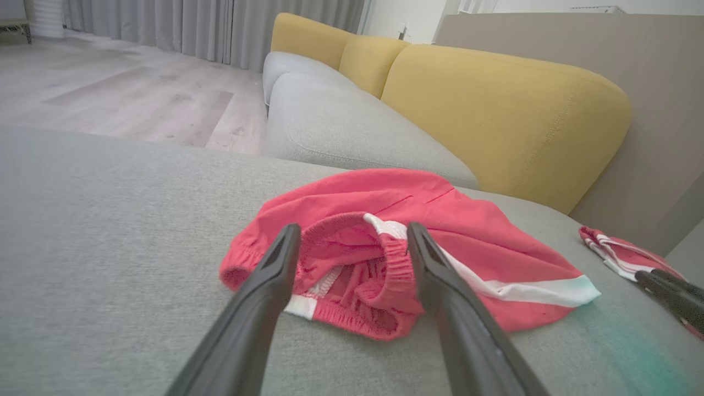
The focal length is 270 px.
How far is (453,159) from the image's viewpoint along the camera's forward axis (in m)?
0.779

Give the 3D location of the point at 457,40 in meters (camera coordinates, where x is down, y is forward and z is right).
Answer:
(-0.962, 1.497, 0.595)

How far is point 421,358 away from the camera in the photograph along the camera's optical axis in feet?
0.581

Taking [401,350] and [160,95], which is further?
[160,95]

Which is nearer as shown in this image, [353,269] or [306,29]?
[353,269]

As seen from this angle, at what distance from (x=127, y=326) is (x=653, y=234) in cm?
104.7

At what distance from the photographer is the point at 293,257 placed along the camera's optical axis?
0.092m

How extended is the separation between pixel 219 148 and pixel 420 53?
104.9 centimetres

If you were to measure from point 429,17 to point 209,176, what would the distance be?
81.08 inches

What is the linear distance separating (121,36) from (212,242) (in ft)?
12.781

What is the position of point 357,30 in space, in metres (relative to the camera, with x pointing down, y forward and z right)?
(-2.202, 3.255, 0.065)

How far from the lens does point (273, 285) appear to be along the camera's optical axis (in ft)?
0.253

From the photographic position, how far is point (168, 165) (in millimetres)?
290

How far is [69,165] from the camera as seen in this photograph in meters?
0.246

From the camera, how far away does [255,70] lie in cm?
319.9

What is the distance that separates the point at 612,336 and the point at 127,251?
0.425 meters

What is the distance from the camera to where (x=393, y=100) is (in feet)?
4.773

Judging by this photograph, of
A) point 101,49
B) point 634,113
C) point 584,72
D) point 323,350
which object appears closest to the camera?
point 323,350

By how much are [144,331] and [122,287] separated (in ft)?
0.117

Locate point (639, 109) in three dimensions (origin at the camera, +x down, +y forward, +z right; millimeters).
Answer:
(-284, 714, 809)

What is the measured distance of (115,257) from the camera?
0.572 feet

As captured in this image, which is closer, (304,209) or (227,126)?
(304,209)

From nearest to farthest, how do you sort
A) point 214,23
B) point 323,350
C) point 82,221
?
point 323,350 < point 82,221 < point 214,23
